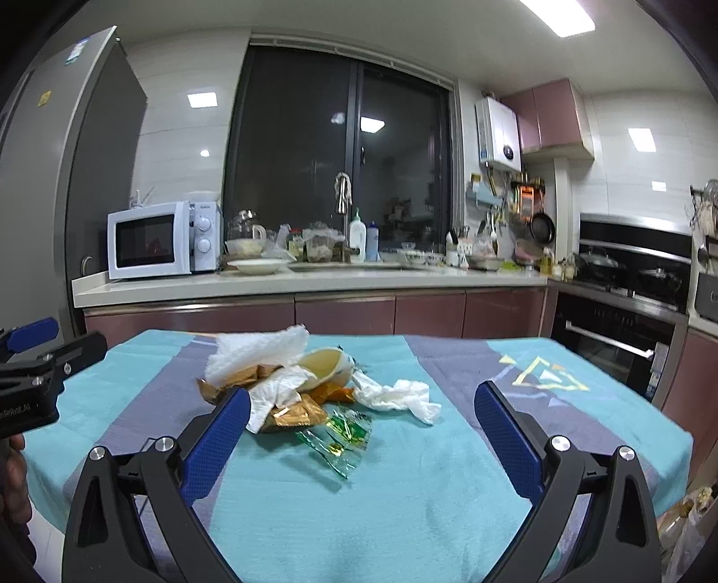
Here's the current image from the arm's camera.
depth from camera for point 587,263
4.0 ft.
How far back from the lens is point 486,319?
4.0 ft.
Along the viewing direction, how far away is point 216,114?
3.2 ft.
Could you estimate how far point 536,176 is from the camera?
5.9 ft.
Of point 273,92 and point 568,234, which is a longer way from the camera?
Point 568,234.
